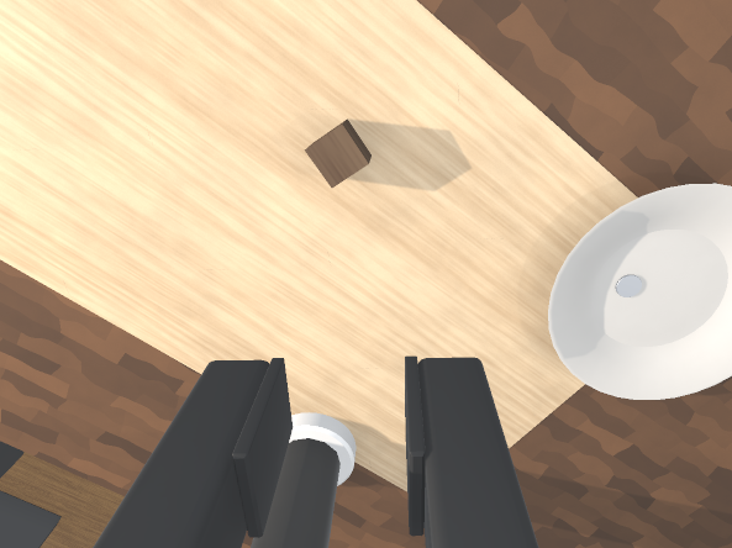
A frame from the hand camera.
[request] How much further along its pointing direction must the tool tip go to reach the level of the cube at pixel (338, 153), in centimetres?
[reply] Roughly 24.2 centimetres.
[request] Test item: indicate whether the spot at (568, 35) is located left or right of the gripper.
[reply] Right, that's it.
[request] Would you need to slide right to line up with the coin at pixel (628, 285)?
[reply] Yep
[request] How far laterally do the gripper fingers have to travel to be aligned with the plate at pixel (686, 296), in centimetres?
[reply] Estimate: 26.3 centimetres right.
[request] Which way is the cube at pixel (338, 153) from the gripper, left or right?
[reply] My answer: left.
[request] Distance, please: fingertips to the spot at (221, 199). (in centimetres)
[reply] About 30.8 centimetres straight-line.
